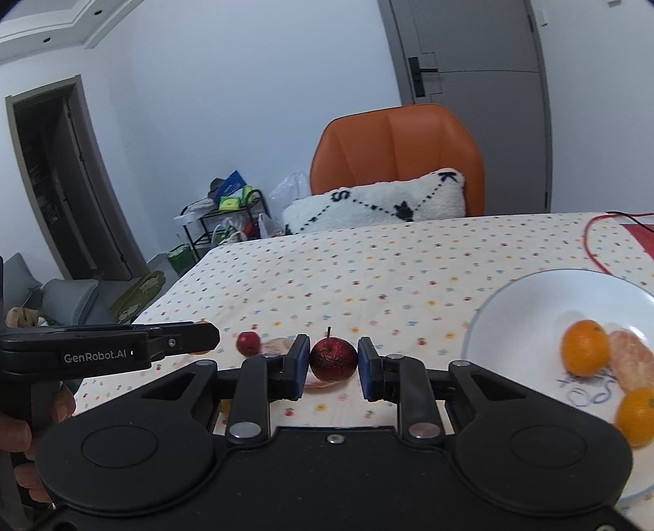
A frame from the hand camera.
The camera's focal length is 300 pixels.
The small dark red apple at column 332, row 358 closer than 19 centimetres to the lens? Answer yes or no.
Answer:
yes
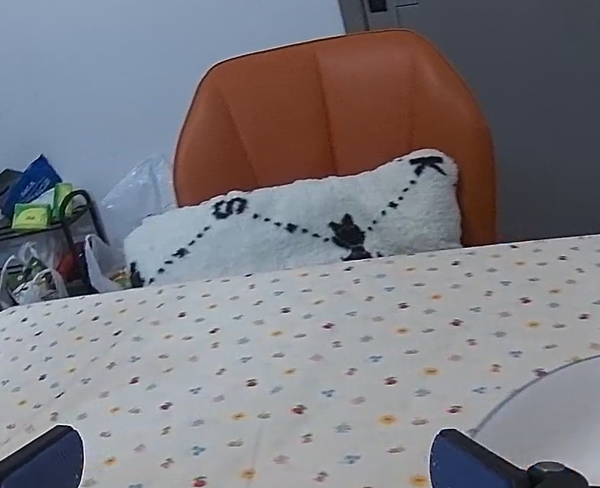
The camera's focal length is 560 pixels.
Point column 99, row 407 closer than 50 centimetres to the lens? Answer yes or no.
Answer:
yes
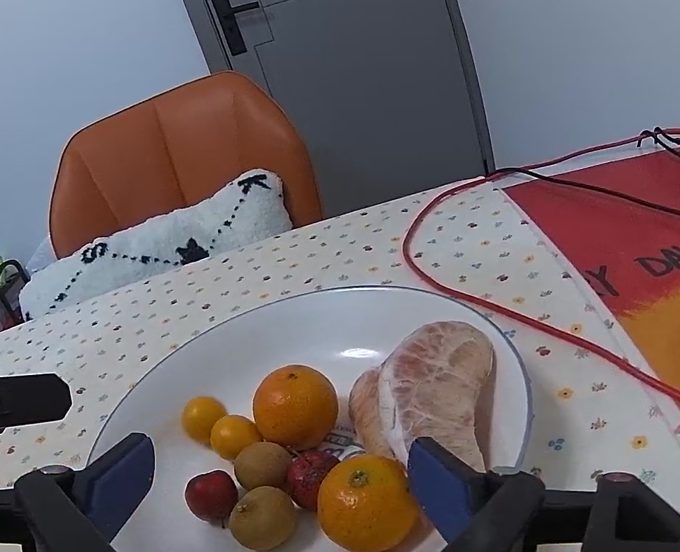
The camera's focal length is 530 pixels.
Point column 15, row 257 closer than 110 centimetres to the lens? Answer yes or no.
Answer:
no
